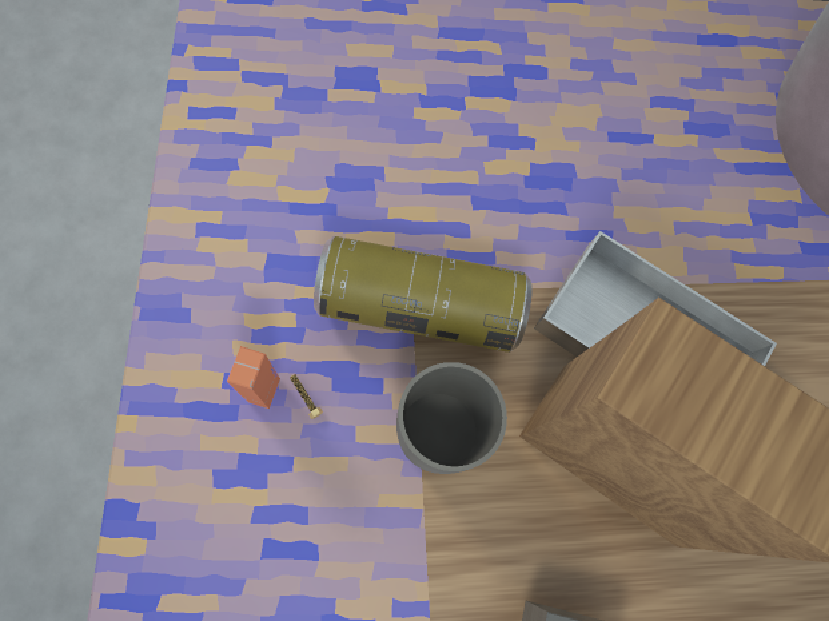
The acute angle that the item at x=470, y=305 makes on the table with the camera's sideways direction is 10 deg.
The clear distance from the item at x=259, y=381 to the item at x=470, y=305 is 4.5 cm.
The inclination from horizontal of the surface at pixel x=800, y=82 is 79 deg.
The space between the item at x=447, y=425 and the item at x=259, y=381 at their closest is 8.0 cm.
